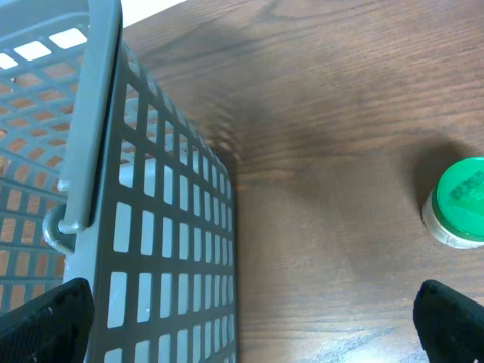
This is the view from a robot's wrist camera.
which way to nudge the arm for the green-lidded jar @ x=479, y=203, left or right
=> right
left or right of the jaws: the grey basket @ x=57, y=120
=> left
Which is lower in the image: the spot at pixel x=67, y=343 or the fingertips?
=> the spot at pixel x=67, y=343
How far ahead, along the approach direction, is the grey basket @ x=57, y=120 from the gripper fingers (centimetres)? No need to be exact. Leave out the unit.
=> 25
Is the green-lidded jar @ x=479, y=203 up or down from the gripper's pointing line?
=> down
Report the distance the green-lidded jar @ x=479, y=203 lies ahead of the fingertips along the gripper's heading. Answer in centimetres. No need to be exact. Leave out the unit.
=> 15
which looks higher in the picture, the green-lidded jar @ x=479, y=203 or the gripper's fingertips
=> the green-lidded jar @ x=479, y=203
